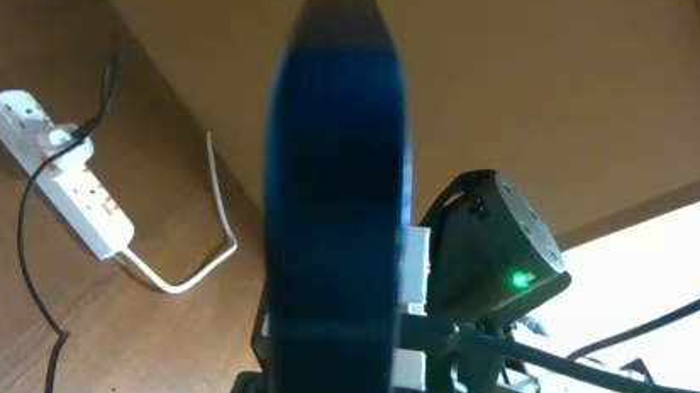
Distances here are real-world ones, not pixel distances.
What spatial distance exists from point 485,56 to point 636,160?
0.30 metres

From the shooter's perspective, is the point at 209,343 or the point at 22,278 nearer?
the point at 22,278

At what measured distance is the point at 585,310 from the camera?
289.5 centimetres

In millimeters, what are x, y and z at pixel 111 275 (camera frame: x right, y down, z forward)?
(-277, 92, 627)

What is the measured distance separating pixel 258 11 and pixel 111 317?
0.53 m

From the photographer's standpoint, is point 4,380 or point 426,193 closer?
point 4,380

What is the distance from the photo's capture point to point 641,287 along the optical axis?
110.03 inches

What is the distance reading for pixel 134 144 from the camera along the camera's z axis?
2.594 feet

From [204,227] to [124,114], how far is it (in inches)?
7.98

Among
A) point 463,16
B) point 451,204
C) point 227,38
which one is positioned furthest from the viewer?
point 227,38

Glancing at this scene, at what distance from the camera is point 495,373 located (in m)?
0.28

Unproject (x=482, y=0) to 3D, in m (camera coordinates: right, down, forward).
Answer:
(0.192, -0.284, 0.822)

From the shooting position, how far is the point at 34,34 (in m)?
0.71

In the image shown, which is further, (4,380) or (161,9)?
(161,9)

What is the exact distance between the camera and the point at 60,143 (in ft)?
1.91

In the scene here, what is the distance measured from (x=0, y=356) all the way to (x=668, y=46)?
91.9cm

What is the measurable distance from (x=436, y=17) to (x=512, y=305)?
2.176 ft

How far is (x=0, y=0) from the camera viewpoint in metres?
0.69

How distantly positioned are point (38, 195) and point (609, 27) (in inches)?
30.99

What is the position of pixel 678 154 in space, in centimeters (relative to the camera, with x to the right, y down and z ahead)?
(52.3, -6.5, 88.6)

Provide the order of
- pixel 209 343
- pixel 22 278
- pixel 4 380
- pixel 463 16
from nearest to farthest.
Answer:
pixel 4 380, pixel 22 278, pixel 209 343, pixel 463 16

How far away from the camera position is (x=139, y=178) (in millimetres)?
765

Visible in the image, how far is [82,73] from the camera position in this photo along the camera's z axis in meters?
0.77
